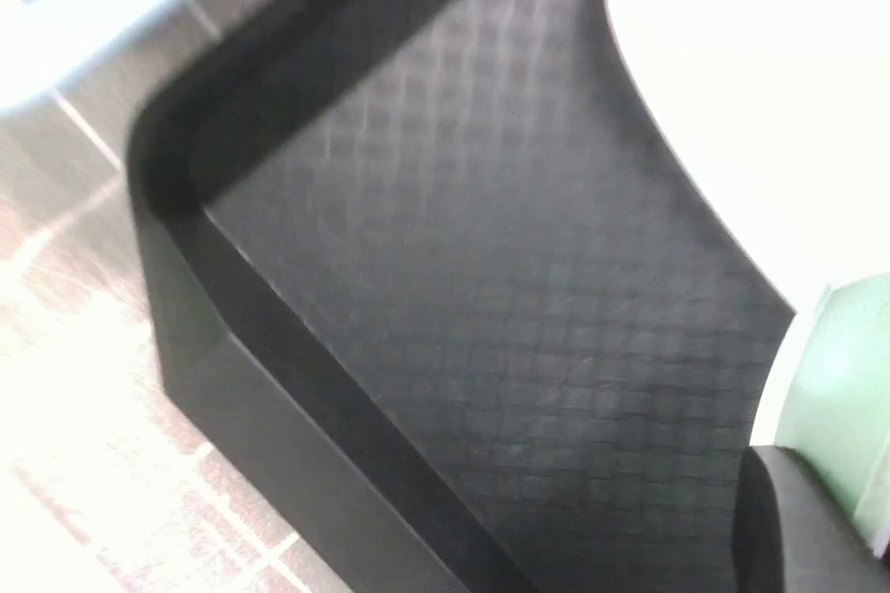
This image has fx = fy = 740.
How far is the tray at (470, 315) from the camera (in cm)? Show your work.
Real size ≈ 19.9 cm
Edges: (151, 296), (778, 296)
Size in the image = 778 - 151 = 627 px
Depth = focal length · real size / size in the image = 740 · 19.9 / 627 = 23.5 cm
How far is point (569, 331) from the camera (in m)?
0.25
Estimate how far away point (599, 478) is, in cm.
25.4
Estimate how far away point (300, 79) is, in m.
0.23
